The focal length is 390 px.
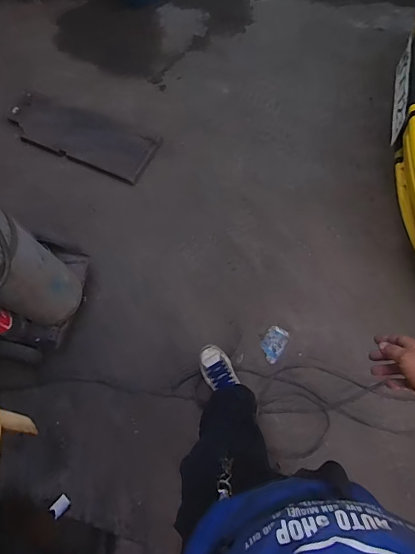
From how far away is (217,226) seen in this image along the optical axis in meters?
1.691

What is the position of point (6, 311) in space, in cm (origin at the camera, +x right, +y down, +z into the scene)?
(-68.1, 11.7, 132.3)

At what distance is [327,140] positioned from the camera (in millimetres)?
1732

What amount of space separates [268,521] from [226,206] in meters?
1.436

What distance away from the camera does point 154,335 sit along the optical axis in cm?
157.6

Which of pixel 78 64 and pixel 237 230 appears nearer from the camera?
pixel 237 230

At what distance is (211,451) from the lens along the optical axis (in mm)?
790

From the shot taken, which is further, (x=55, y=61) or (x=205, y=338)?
(x=55, y=61)

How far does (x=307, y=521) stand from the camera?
375 mm

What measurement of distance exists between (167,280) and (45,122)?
1071 millimetres

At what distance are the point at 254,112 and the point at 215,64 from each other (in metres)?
0.506

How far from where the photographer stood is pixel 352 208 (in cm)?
157.4

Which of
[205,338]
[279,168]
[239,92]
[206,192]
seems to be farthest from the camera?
[239,92]

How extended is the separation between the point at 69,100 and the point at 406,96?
5.186ft

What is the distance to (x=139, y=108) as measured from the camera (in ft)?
6.423

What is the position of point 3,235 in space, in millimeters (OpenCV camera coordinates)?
(-535, -109, 1024)

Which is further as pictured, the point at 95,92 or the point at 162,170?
the point at 95,92

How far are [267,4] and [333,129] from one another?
0.903 metres

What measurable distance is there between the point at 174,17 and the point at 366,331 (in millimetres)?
1987

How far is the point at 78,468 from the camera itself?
1.421m

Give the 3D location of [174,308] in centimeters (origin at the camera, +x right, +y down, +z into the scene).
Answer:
(-13.8, 13.1, 161.3)

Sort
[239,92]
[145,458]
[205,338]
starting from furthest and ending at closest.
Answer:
[239,92], [205,338], [145,458]

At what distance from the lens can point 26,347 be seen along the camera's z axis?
1445 millimetres
